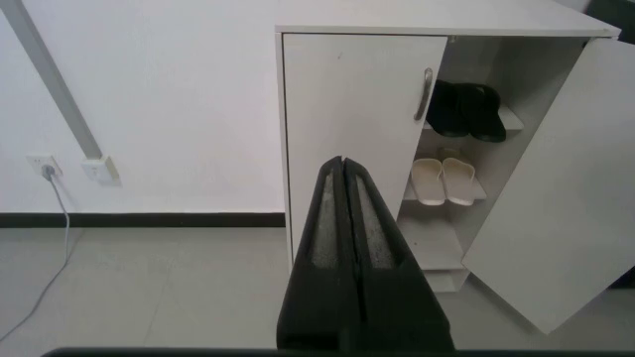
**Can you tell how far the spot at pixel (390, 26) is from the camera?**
0.408 m

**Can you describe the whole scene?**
A white cabinet stands against a white wall, with its left door closed and its right door open to show footwear on the shelves. To the left, a pale cable runs from a wall socket down to the light-coloured floor. A dark gripper reaches up from the bottom of the view.

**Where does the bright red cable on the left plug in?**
The cable is whitish, not bright red, and it plugs into a socket low on the wall.

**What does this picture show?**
It shows a dark gripper in front of a partly open white cabinet with footwear inside.

